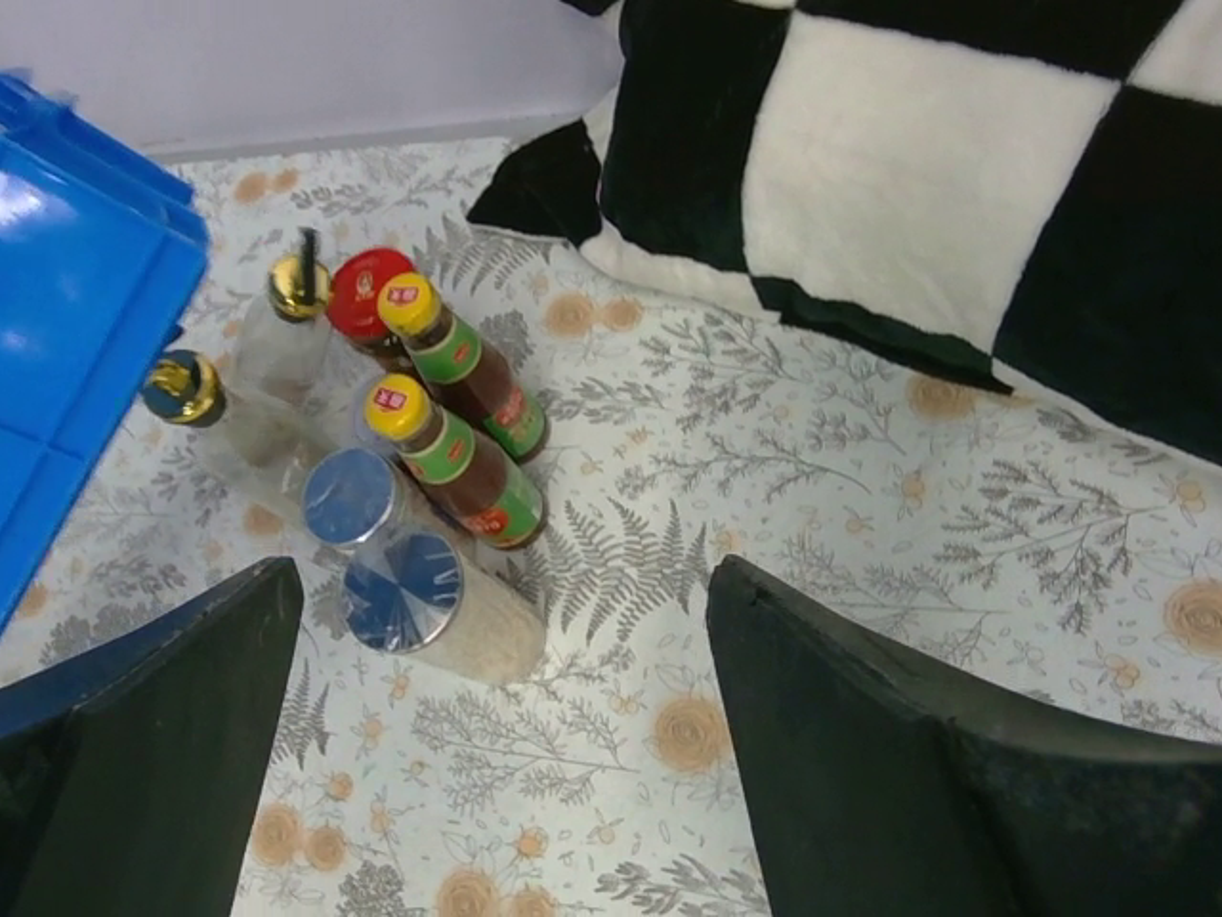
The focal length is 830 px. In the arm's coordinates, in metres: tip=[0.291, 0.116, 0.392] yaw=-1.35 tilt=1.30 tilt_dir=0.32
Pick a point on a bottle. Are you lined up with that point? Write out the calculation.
Bottle: pixel (464, 371)
Where the gripper would land if lowered vertically: (732, 743)
Offset right in the picture ≈ -0.119 m
Offset up in the picture ≈ 0.203 m
Picture right, in the arm's axes = (cos(yaw), sin(yaw)) = (cos(-1.35), sin(-1.35)) = (0.219, -0.976)
Picture up, in the arm's axes = (-sin(yaw), cos(yaw)) = (0.976, 0.219)
Move = offset right * picture right + offset up * picture up = -0.119 * (0.219, -0.976) + 0.203 * (0.976, 0.219) = (0.172, 0.161) m
Target = tip + move = (0.291, 0.116) + (0.172, 0.161) = (0.463, 0.277) m
Distance to move = sqrt(0.172^2 + 0.161^2) = 0.236 m
Lined up (within 0.02 m)? 0.236 >= 0.02, so no
